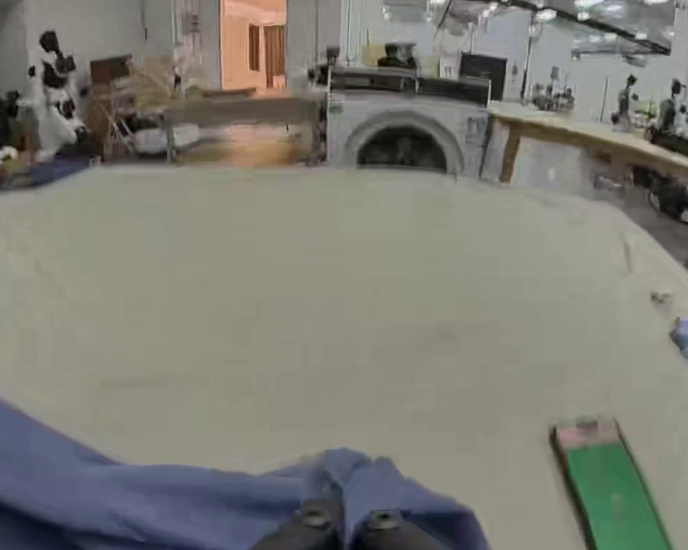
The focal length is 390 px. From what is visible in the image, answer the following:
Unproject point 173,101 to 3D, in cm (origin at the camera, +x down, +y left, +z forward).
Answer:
(-78.6, 74.4, 155.4)

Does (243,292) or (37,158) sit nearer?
(243,292)

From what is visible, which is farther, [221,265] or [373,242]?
[373,242]

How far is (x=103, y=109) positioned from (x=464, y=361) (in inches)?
197.37

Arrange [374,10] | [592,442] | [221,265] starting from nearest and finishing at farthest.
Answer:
[592,442] → [221,265] → [374,10]

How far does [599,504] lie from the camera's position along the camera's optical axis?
0.758 feet

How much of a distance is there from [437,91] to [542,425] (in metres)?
1.271

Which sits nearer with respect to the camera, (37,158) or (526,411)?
(526,411)

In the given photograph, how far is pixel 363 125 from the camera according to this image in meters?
1.408

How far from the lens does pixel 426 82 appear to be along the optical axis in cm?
128.7

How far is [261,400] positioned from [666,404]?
0.437 meters

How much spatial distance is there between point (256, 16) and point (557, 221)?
6420mm

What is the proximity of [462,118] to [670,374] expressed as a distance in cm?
117.3

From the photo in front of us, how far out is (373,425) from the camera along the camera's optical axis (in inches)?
12.17

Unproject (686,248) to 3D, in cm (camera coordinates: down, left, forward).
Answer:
(-31.3, -278.2, 243.3)

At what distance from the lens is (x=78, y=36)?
391.1cm

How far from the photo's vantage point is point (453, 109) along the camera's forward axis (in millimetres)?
1314

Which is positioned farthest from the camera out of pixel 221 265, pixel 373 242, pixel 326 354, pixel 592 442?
pixel 373 242

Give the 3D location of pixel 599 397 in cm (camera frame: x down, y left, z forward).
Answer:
(12.0, -26.5, 33.8)

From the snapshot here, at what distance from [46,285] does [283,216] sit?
0.420 meters

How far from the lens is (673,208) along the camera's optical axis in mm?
2977

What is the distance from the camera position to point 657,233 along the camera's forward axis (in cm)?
264.8

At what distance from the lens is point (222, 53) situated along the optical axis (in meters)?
5.712
